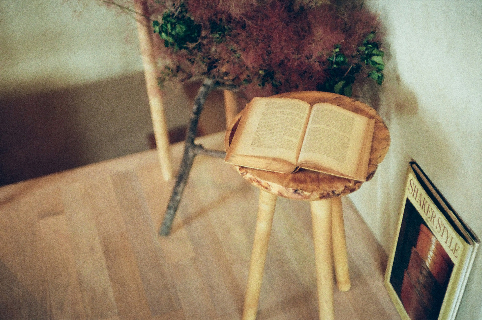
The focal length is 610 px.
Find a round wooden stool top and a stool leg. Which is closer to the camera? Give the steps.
Round wooden stool top: pixel (312, 178), depth ≈ 110.0 cm
Stool leg: pixel (339, 246), depth ≈ 136.3 cm
Compare the depths: 110.0 < 136.3
Answer: round wooden stool top
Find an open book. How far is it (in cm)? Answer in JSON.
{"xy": [301, 138], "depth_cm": 112.9}
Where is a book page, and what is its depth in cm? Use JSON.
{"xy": [273, 128], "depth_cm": 114.1}
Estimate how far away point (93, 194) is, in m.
1.748
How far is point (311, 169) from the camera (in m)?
1.092
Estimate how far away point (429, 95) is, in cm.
116.4
